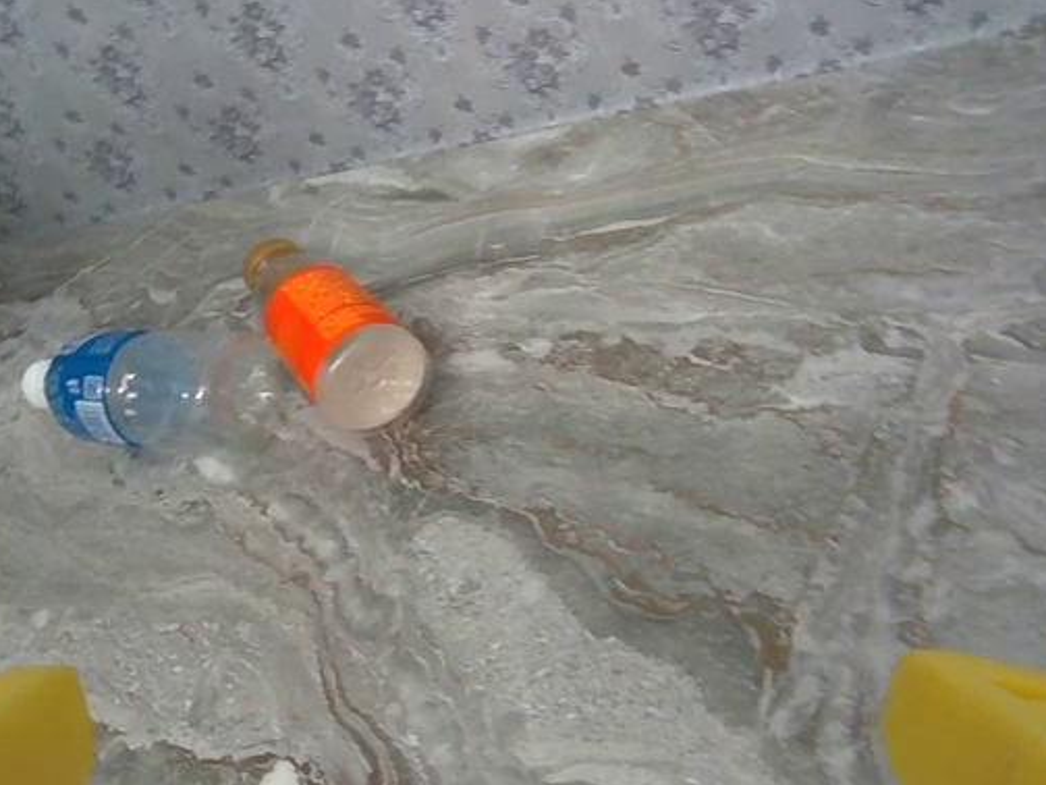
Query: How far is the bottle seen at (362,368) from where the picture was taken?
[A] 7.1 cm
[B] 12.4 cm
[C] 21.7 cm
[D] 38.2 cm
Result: [D] 38.2 cm
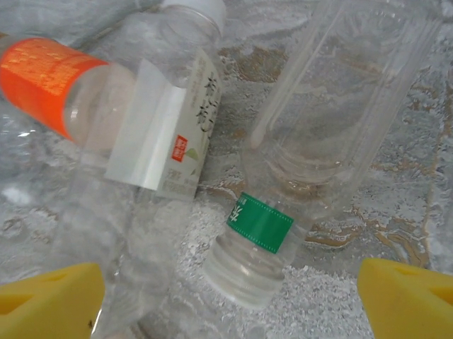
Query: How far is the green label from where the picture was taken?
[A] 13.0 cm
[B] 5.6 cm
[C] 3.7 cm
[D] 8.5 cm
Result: [A] 13.0 cm
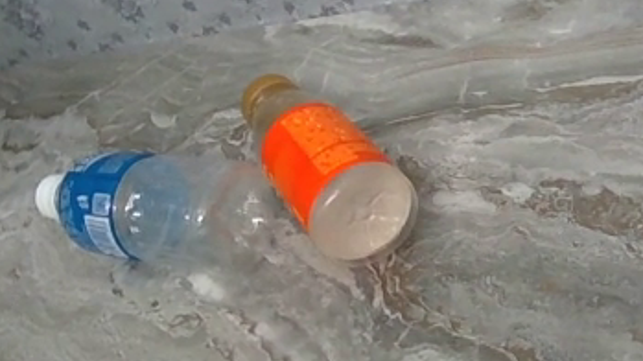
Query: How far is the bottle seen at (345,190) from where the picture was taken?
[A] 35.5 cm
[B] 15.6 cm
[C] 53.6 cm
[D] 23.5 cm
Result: [A] 35.5 cm
